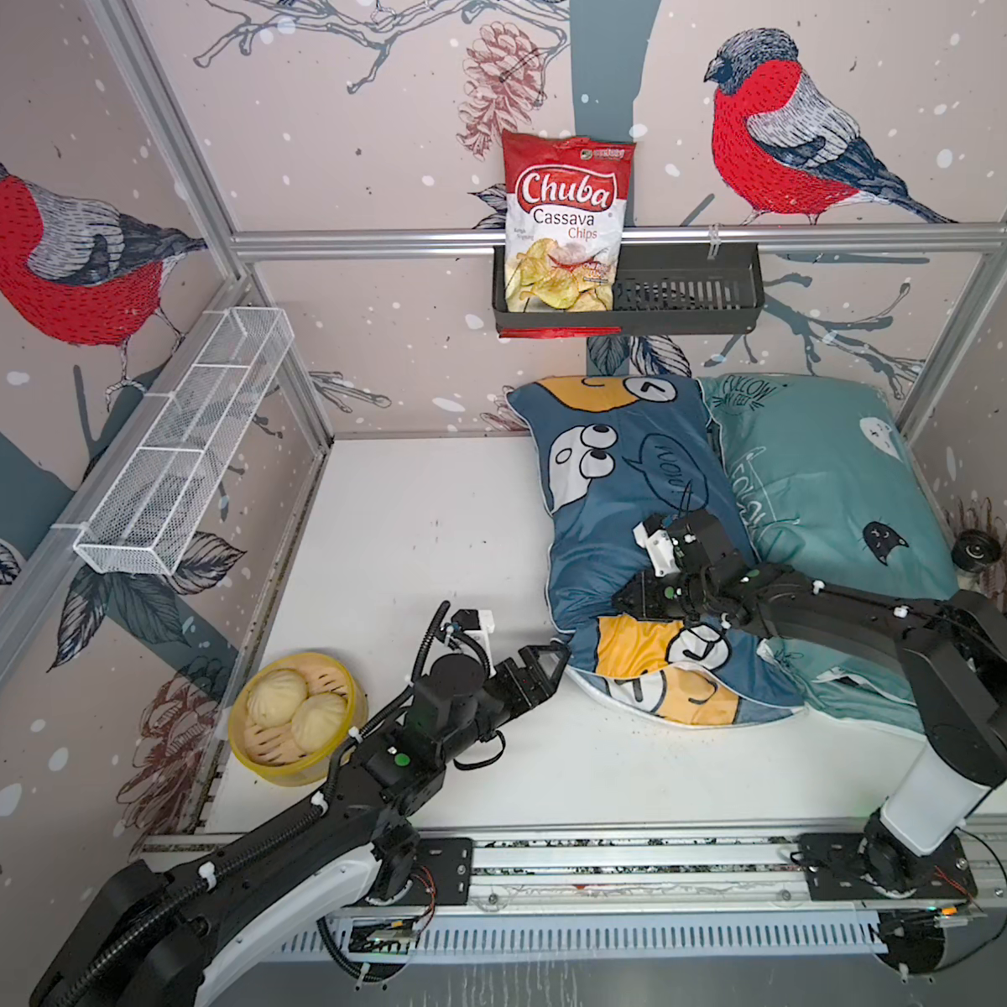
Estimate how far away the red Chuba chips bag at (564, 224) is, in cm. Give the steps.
Actual size ≈ 23.8 cm
Opposite edges: (558, 312), (569, 135)
Apparent size = √((569 − 558)² + (312 − 135)²) = 177 px
Focal length ≈ 610 px
Depth = focal length × actual size ÷ apparent size = 610 × 23.8 ÷ 177 = 82.0 cm
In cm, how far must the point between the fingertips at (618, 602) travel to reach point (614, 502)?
15.2
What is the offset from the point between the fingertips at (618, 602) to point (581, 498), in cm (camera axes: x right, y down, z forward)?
-5.4, -15.1, 5.8
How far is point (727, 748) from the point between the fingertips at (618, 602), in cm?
25.0
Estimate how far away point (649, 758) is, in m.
0.838
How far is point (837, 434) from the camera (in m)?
1.034
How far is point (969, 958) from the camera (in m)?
0.685
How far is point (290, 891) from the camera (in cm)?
51.2
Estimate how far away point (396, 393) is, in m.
1.207
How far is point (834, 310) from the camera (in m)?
1.082
